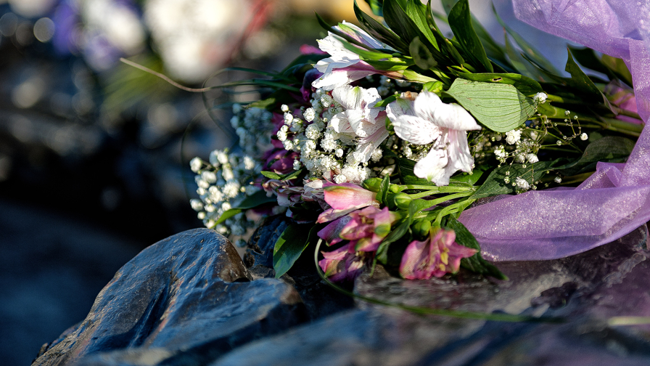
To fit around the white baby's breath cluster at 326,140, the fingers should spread 0.072 m.
